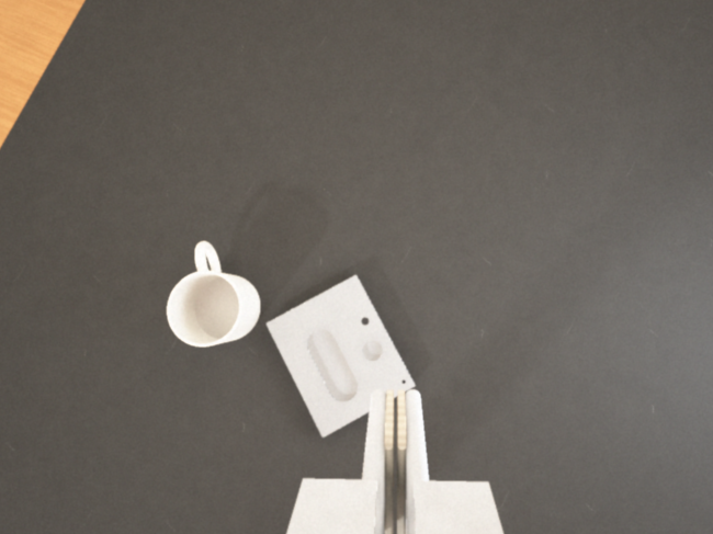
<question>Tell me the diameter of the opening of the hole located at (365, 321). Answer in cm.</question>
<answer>0.9 cm</answer>
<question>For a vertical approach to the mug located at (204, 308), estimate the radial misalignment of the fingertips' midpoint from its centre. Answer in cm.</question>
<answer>19.4 cm</answer>
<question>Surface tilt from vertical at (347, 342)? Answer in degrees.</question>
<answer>90°</answer>
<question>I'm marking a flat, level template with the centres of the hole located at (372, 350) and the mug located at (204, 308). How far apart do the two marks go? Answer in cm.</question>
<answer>17.6 cm</answer>
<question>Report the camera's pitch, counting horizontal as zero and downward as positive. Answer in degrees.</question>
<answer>83°</answer>
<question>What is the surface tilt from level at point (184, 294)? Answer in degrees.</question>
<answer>90°</answer>
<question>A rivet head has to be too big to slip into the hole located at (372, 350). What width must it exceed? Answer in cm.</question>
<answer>2.2 cm</answer>
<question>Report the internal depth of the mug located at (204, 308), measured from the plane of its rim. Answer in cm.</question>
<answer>5.6 cm</answer>
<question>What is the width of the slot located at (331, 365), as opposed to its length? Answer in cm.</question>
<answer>3.2 cm</answer>
